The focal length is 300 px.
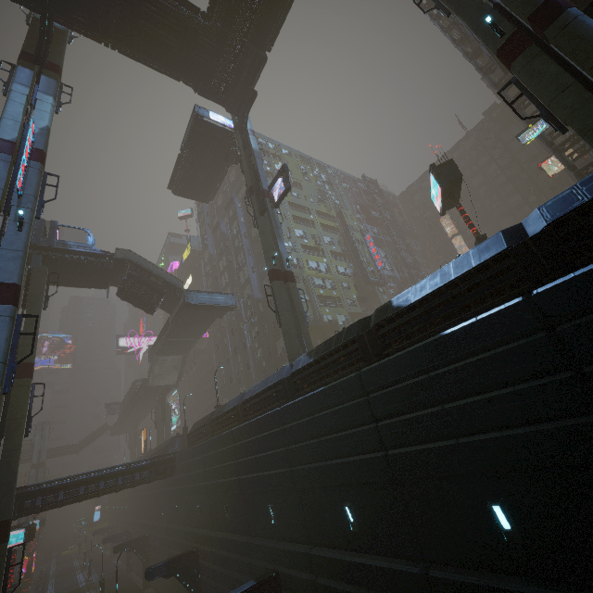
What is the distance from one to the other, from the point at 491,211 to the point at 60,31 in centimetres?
7088

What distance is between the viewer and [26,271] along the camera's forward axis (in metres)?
23.2

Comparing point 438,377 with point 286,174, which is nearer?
point 438,377

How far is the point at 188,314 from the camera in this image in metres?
34.7

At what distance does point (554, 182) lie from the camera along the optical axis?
52.8m

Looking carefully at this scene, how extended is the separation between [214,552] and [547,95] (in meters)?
30.4

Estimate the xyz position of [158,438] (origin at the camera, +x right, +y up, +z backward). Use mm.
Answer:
(-21854, -22590, -47094)

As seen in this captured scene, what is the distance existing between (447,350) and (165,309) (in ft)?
104

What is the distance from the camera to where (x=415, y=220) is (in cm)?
7631

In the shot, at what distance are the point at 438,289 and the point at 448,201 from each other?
14753 mm

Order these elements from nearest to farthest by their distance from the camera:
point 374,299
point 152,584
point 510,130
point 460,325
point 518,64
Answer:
point 460,325, point 518,64, point 152,584, point 374,299, point 510,130

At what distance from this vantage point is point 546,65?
35.5ft

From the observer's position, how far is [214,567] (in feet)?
66.7

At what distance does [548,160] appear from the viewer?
53.7 meters

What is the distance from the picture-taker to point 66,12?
70.4 feet

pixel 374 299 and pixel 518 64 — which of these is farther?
pixel 374 299

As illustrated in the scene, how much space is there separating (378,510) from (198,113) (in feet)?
112

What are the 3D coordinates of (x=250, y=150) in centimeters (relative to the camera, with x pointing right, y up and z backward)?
(-431, 1373, -2789)

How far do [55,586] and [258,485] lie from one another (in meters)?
54.5

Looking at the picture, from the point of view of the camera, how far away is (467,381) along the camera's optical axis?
26.7 ft

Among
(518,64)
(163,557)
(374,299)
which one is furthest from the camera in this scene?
(374,299)

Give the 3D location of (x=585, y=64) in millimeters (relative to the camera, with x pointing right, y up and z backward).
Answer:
(9696, 7798, -9961)

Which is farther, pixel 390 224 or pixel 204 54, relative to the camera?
pixel 390 224
